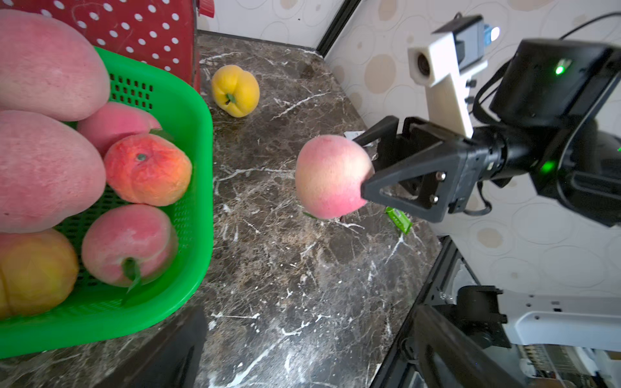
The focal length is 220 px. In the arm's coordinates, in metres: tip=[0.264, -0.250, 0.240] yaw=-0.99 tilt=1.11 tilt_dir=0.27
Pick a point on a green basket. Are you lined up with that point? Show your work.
Green basket: at (89, 318)
Spot straight below the gripper: (208, 328)
Gap right in the image ≈ -0.098 m
Gap up in the image ≈ 0.003 m
Image right, in the arm's axes = (cos(yaw), sin(yaw)) = (cos(-0.99), sin(-0.99)) = (0.549, -0.836)
Image up, in the arm's axes = (-sin(yaw), cos(yaw)) = (0.836, 0.549)
Move = gap right × image right + gap up × image up = -0.098 × (0.549, -0.836) + 0.003 × (0.836, 0.549) = (-0.051, 0.084) m
New position = tip + move = (0.264, -0.250) + (-0.051, 0.084) = (0.213, -0.166) m
Length of the move = √((-0.051)² + 0.084²) = 0.098 m
Lined up (within 0.02 m)? 0.098 ≥ 0.02, so no
